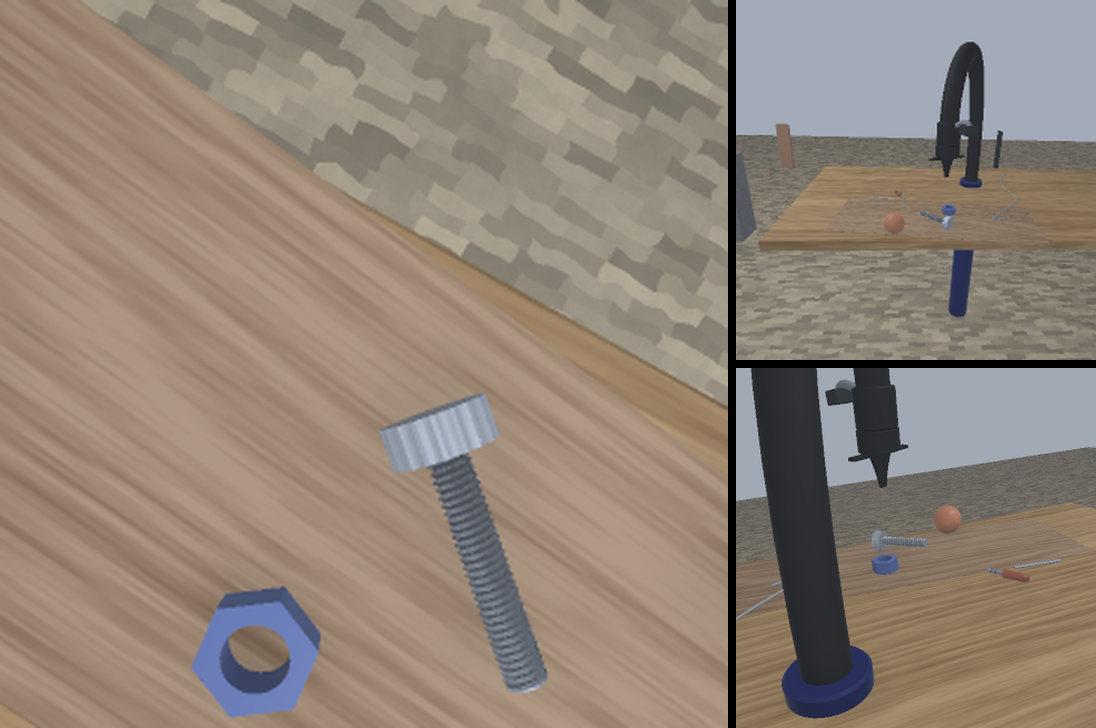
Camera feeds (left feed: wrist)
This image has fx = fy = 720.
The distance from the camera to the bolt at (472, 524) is 9.4 in.
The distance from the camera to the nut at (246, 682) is 9.7 in.
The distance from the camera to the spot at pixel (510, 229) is 37.3 in.
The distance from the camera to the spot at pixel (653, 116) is 37.8 in.
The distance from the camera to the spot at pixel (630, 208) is 37.5 in.
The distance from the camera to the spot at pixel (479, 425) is 9.2 in.
